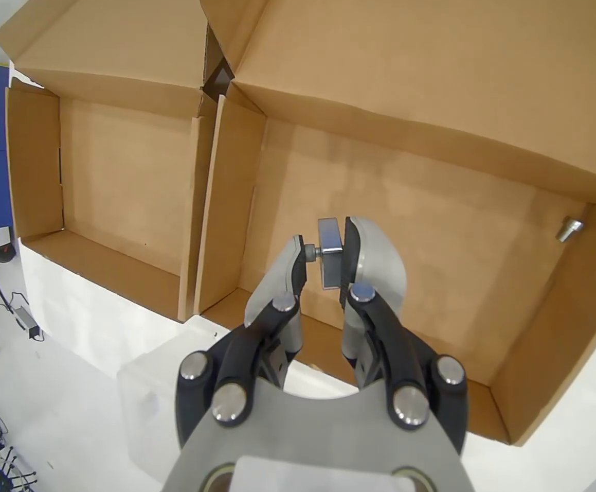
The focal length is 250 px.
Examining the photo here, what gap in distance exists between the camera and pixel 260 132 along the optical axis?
242mm

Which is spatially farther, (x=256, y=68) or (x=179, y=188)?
(x=179, y=188)

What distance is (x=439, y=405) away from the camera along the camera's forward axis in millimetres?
60

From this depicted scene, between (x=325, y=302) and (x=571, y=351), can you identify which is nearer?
(x=571, y=351)

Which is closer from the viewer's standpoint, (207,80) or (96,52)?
(207,80)

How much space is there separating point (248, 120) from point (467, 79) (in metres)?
0.171

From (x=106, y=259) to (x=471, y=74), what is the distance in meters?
0.455

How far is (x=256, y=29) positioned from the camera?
0.177m

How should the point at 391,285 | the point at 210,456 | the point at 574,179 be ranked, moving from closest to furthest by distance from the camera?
the point at 210,456 → the point at 391,285 → the point at 574,179

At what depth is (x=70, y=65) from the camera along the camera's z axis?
0.244 m

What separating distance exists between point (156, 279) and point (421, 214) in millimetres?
332

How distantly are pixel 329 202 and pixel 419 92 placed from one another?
0.120 m

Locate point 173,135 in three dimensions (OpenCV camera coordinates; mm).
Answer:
(-147, -133, 294)

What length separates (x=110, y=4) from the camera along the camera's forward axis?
0.779 feet

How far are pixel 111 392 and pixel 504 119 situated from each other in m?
0.715

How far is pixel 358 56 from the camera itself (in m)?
0.158

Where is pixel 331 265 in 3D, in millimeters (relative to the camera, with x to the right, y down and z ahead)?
(20, 10, 128)

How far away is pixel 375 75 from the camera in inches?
6.12

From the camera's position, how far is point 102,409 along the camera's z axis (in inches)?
20.67

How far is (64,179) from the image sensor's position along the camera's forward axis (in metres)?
0.379

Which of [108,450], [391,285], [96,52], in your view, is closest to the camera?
[391,285]

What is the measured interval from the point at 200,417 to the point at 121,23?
34.4cm

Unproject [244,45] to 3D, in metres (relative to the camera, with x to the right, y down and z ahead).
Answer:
(-0.040, -0.151, 0.176)
